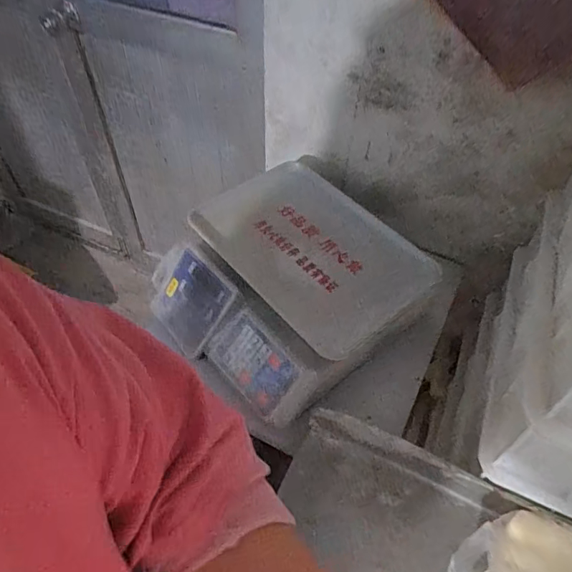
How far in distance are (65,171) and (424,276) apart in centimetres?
135.8

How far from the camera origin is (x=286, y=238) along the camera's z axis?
68.5cm

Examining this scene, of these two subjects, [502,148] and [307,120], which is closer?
[502,148]

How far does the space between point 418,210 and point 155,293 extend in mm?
474

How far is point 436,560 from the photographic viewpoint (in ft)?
1.635

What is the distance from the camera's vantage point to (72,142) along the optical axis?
57.80 inches

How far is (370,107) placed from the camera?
751 mm

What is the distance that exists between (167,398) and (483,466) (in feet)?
1.296

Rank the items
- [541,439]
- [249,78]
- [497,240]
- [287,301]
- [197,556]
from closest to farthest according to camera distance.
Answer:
1. [197,556]
2. [541,439]
3. [287,301]
4. [497,240]
5. [249,78]

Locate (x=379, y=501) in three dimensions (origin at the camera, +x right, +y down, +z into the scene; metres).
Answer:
(0.112, 0.258, 0.543)

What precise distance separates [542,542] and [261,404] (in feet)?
1.149

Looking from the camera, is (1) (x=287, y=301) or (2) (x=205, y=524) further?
(1) (x=287, y=301)

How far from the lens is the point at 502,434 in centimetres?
49.0

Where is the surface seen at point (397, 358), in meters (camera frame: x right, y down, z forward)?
(0.165, 0.106, 0.670)

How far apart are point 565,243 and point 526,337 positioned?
12.0cm

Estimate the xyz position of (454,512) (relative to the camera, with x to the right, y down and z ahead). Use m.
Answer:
(0.192, 0.258, 0.515)

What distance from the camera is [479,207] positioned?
0.758 metres

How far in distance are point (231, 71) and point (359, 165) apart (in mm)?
320

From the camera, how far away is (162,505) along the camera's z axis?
0.856 ft

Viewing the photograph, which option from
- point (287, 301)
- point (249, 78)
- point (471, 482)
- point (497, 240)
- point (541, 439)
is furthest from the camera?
point (249, 78)

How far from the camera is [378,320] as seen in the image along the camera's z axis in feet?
2.077

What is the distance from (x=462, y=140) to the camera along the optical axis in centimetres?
69.3

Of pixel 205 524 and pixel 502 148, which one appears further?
pixel 502 148
